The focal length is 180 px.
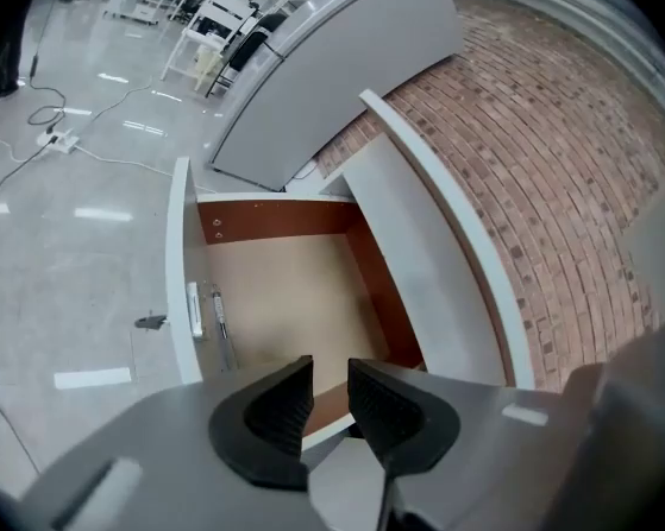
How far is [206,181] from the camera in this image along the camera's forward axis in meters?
0.81

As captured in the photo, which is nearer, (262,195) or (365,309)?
(262,195)

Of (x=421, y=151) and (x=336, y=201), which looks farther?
(x=336, y=201)

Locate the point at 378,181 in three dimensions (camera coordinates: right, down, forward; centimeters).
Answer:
(5.7, -10.4, 20.8)

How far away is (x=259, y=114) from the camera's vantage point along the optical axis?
2.229 feet

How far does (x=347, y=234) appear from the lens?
0.39 m

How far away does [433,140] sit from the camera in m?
0.67

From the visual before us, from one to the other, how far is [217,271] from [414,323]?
0.917 ft

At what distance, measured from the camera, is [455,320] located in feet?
0.50

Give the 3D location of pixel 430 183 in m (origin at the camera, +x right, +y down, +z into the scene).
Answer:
(0.084, -0.071, 0.139)

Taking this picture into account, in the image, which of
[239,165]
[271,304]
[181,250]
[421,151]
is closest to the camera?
[181,250]

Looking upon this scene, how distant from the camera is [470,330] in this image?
0.14m

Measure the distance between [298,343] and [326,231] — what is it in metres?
0.22

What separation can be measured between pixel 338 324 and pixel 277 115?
980mm

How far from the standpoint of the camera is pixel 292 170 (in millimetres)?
1099

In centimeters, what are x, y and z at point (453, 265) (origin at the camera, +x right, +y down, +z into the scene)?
(11.6, -0.1, 15.4)

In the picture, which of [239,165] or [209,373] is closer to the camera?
[209,373]

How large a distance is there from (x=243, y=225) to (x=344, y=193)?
168 mm

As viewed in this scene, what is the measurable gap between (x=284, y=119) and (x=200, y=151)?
22.38 inches

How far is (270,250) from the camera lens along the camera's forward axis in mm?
302

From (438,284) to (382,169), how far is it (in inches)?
5.85

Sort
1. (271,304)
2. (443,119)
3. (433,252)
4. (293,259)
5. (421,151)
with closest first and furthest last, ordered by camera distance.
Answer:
(421,151) < (433,252) < (271,304) < (293,259) < (443,119)

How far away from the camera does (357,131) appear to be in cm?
92.1
